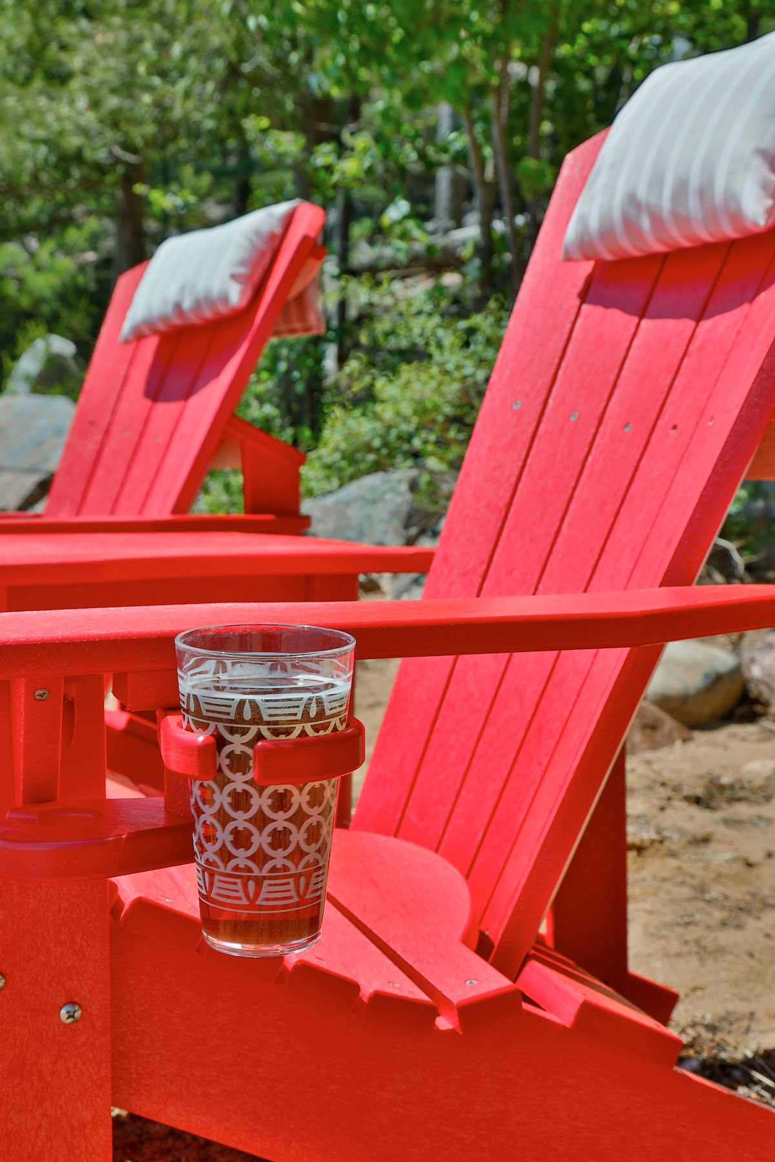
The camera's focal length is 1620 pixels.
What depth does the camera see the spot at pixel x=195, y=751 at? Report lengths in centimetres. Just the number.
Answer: 104.9
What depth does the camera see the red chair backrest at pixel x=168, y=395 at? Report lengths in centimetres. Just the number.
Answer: 206.1
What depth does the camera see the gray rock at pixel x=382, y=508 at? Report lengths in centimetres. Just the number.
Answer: 313.8
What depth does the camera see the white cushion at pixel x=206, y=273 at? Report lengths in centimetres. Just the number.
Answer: 202.3
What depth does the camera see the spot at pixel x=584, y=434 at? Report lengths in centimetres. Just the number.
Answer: 148.6
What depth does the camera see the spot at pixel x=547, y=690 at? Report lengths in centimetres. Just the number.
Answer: 141.2
